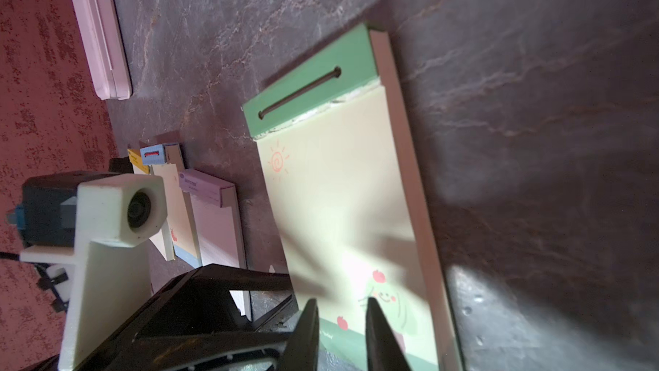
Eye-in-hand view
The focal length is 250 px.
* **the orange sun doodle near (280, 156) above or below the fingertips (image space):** above
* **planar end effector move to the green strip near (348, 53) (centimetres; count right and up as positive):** 0.3, 8.5
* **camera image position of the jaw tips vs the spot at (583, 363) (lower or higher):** higher
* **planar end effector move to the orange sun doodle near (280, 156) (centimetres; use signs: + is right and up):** -3.2, 3.7
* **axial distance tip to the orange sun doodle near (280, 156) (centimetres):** 6.1
